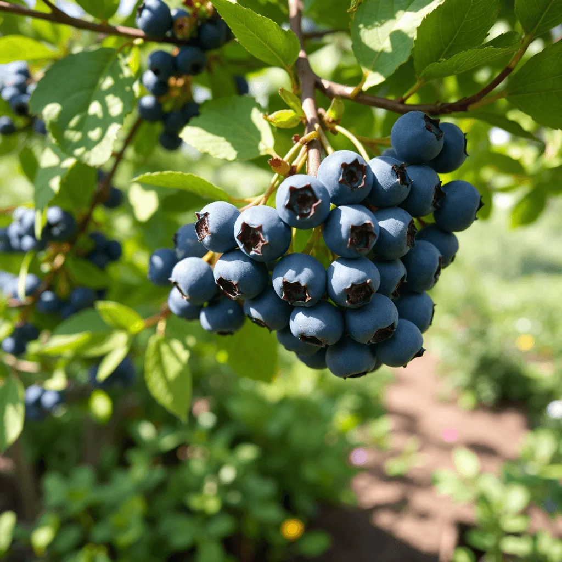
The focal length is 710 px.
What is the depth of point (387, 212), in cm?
17.9
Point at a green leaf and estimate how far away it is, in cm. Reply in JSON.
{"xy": [86, 102], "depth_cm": 22.8}
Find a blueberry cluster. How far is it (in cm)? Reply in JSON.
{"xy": [355, 232], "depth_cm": 17.0}
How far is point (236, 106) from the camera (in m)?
0.222
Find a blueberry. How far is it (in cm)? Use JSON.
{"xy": [262, 234], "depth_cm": 17.4}
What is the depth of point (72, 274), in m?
0.309
